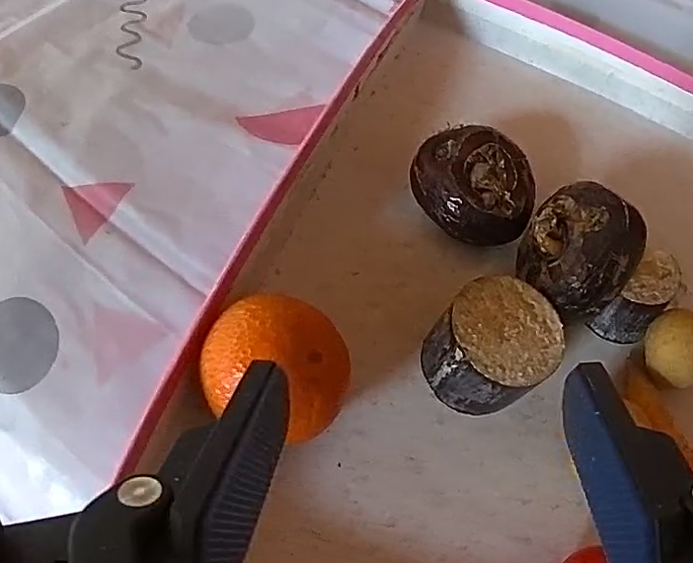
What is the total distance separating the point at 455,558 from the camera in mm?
153

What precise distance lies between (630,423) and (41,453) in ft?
0.489

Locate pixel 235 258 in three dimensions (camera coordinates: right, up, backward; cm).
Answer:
(-2.9, 0.6, -15.8)

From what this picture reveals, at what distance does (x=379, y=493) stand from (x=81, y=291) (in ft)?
0.348

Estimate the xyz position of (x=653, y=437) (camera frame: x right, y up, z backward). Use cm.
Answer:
(4.8, -2.6, -8.7)

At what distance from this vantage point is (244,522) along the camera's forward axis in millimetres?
89

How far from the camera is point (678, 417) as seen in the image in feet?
0.600

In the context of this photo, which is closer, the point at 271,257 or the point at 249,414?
the point at 249,414

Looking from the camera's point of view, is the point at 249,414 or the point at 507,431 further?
the point at 507,431

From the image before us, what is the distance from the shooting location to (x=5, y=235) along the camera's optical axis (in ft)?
0.590

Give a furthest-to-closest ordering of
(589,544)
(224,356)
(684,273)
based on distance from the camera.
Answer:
(684,273) → (589,544) → (224,356)

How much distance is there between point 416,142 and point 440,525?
13.9cm

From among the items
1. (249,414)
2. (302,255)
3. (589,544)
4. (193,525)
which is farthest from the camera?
(302,255)

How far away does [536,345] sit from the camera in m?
0.162

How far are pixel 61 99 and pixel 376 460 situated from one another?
176 mm

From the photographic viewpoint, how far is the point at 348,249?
19.7cm

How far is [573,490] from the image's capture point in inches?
6.57

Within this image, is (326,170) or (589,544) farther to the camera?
(326,170)

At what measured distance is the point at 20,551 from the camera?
7.3 centimetres

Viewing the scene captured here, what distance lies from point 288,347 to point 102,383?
2.52 inches

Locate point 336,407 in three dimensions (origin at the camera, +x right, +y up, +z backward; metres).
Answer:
(-0.003, -0.031, -0.146)

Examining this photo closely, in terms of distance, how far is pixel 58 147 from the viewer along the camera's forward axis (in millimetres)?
201

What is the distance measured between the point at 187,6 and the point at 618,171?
8.21 inches
